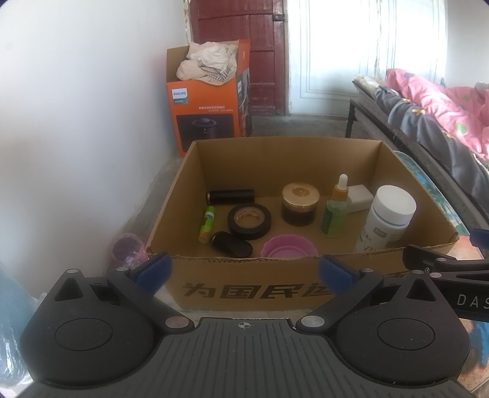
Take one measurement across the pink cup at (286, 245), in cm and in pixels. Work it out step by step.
Physical size ≈ 6.6 cm
Opposite edges: (263, 245), (315, 247)
Apparent size = sqrt((315 - 263)^2 + (247 - 245)^2) = 52 px
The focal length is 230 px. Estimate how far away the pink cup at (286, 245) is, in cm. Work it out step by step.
Distance from the camera = focal length * physical size / apparent size = 230 * 6.6 / 52 = 29.2 cm
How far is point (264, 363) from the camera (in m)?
0.045
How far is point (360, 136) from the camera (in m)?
1.503
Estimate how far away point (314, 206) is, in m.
0.319
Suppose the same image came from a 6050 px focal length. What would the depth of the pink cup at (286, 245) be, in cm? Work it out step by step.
Distance from the camera = focal length * physical size / apparent size = 6050 * 6.6 / 52 = 767.9 cm
